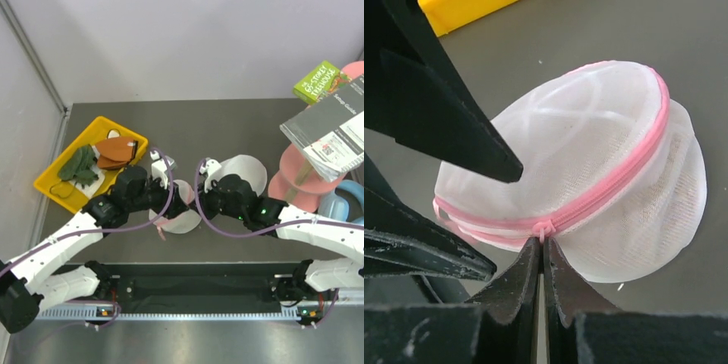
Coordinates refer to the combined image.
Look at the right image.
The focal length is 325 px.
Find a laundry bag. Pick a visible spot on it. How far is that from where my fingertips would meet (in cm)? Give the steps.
Where the fingertips would meet: at (542, 245), depth ≈ 14.9 cm
Laundry bag: at (609, 166), depth ≈ 15.1 cm
Forward = object depth - fingertip depth = 15.1 - 14.9 = 0.2 cm
Right of the fingertips ≈ 3.1 cm
Down from the fingertips ≈ -3.7 cm
Distance = √(forward² + right² + down²) = √(0.2² + 3.1² + (-3.7)²) = 4.8 cm
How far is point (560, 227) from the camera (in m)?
0.146
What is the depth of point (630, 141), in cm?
15.5
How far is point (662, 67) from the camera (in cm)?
31.1
